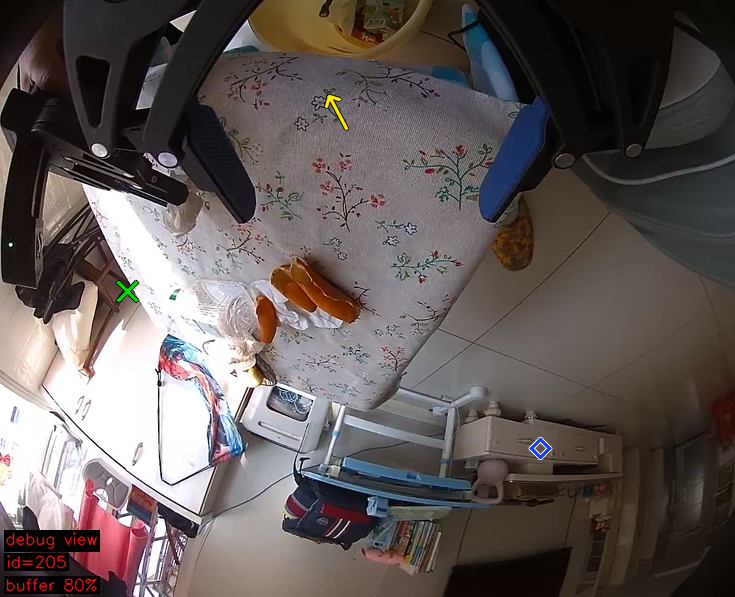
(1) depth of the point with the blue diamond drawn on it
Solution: 1.213 m
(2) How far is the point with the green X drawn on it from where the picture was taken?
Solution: 1.161 m
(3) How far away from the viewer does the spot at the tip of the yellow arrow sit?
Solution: 0.129 m
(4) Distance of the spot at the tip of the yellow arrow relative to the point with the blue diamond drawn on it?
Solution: 1.748 m
